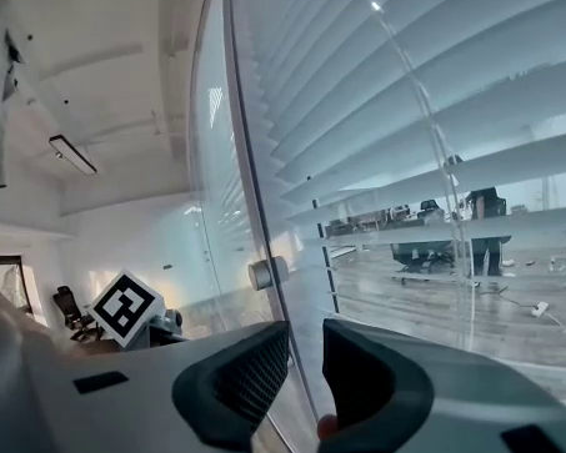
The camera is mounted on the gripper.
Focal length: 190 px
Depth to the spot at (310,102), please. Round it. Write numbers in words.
sixteen centimetres
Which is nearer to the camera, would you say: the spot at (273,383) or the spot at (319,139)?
the spot at (273,383)
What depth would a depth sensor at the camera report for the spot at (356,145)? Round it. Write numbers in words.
thirteen centimetres
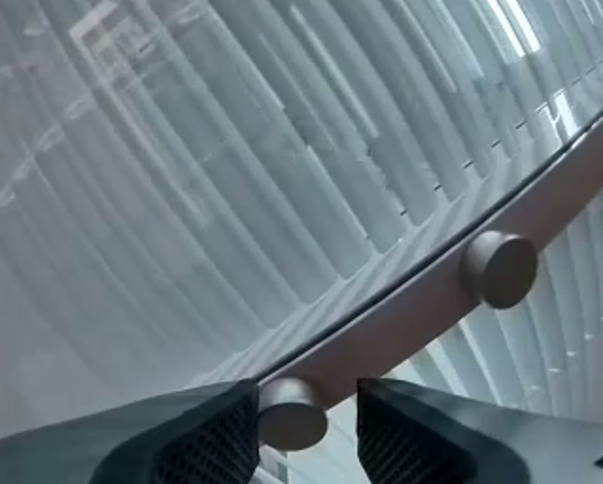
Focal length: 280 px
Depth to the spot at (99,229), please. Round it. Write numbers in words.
thirteen centimetres
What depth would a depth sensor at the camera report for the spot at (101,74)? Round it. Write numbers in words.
eleven centimetres
